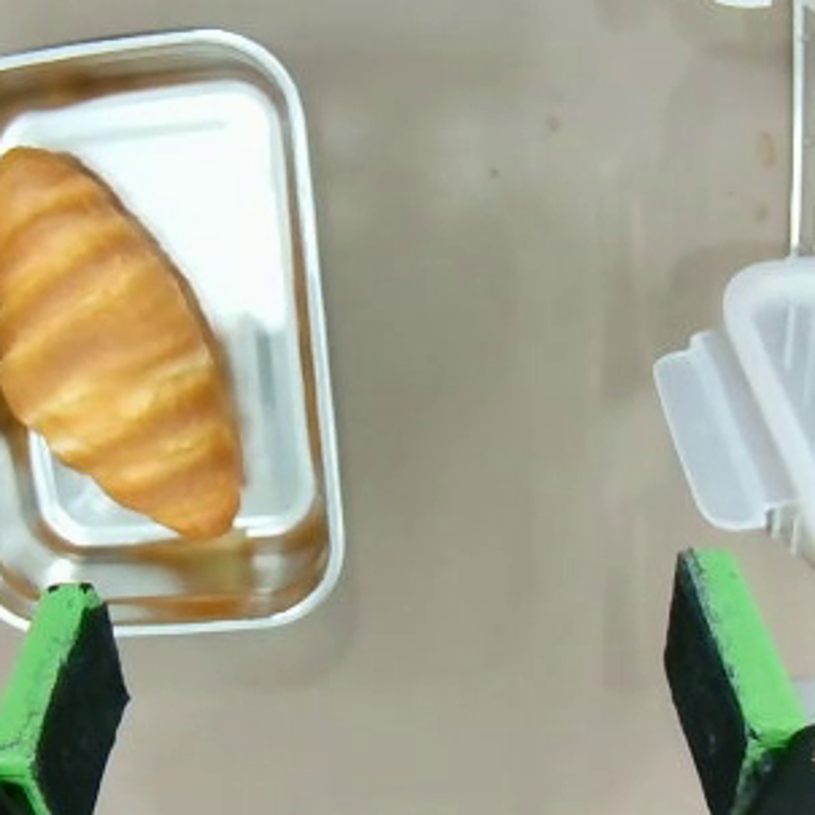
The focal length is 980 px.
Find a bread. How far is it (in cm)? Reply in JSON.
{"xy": [111, 368], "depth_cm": 29.5}
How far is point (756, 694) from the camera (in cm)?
9.7
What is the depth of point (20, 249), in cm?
29.6
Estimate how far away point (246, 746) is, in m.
0.377
